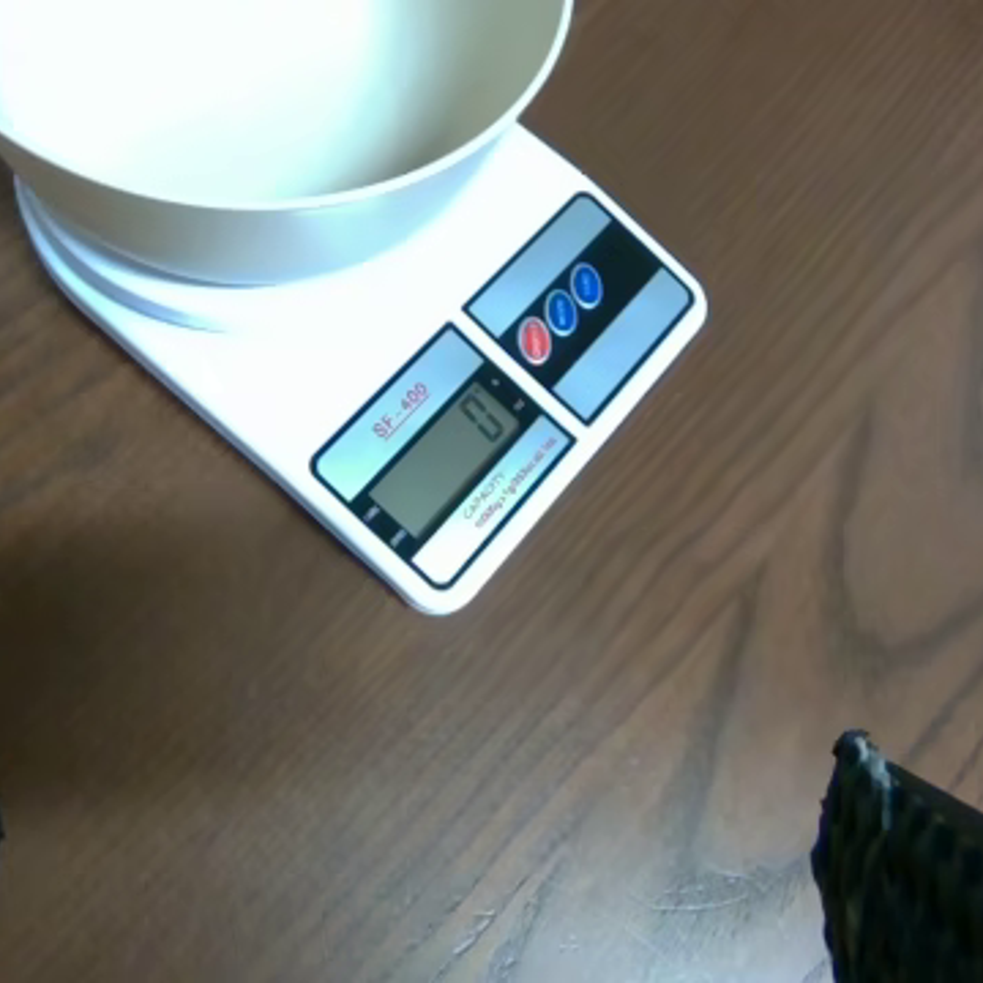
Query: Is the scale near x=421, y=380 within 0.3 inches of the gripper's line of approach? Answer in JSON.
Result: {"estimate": false}
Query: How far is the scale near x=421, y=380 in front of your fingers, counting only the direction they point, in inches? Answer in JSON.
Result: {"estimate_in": 7.5}
